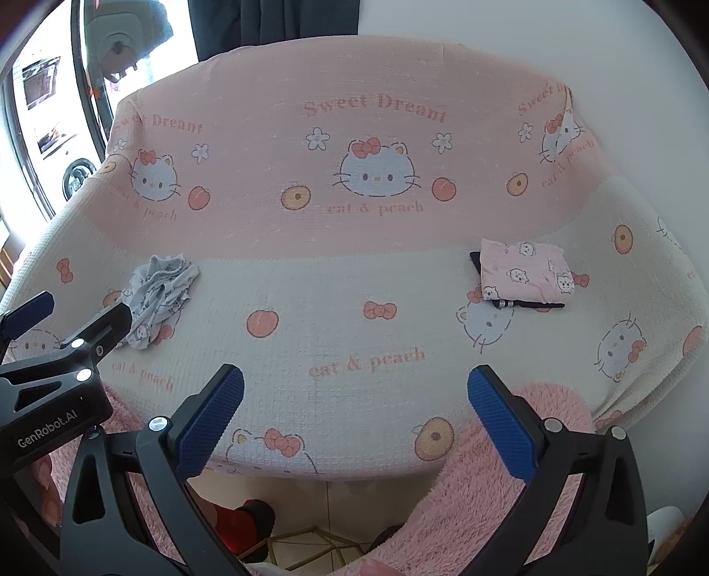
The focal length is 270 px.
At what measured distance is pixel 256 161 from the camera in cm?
56.2

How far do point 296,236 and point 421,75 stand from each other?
1.569 ft

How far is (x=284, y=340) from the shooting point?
1.423 feet

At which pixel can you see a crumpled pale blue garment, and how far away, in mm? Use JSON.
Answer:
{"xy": [156, 304], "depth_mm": 438}

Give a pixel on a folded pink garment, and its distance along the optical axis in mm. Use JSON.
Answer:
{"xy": [524, 273], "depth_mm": 468}

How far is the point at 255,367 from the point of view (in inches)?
15.87

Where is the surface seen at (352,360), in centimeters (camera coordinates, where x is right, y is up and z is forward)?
(0.2, -11.0, 41.1)

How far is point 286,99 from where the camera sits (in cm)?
48.9

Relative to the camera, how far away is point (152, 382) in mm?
369

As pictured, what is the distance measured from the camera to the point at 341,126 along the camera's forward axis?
531 mm

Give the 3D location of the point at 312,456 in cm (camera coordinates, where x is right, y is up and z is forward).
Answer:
(-5.3, -22.5, 31.6)

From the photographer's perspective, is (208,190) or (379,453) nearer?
(379,453)

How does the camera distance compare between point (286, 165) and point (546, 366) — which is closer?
point (546, 366)

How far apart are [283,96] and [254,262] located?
384 millimetres

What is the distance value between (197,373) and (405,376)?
342mm

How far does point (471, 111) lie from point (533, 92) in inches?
8.24

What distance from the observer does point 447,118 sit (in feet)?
1.70

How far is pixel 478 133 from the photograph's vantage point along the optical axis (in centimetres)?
52.9
